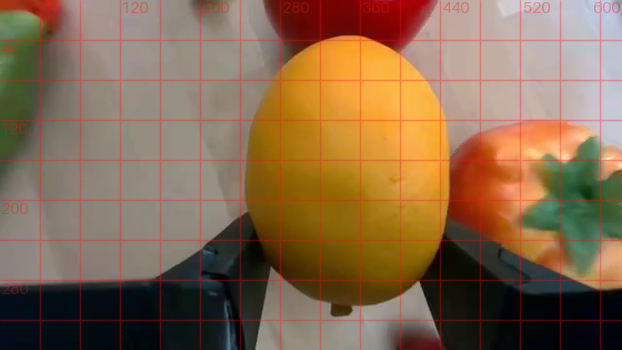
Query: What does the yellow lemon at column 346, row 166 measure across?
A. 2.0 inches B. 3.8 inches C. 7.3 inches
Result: A
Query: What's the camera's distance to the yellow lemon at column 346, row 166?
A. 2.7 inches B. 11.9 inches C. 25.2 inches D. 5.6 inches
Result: A
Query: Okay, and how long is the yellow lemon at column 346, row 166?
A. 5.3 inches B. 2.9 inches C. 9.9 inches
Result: B
